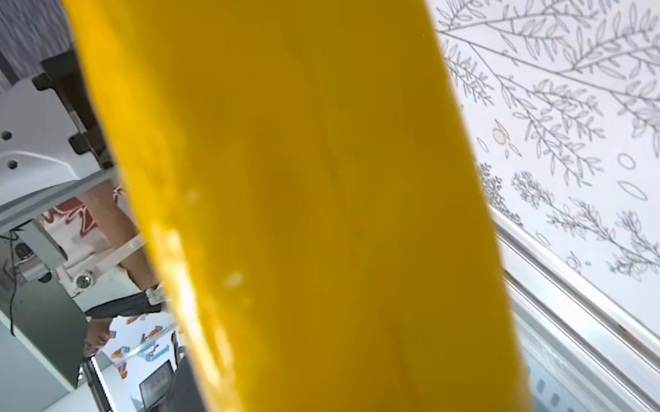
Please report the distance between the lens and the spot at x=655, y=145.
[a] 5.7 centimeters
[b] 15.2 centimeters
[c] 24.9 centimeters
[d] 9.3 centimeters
b
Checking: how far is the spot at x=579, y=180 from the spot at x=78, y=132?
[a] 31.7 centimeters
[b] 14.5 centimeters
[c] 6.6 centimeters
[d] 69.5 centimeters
a
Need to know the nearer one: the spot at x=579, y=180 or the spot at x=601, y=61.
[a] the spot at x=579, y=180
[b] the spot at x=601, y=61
b
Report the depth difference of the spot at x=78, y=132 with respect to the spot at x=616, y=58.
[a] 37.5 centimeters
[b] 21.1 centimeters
b
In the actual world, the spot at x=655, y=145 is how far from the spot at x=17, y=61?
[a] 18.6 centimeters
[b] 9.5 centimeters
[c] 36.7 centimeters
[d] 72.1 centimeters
d
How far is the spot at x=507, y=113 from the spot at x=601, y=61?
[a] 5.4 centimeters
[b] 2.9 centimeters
a
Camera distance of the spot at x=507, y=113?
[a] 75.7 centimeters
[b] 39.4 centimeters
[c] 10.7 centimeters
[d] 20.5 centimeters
d
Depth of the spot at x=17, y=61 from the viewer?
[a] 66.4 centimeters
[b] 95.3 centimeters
a
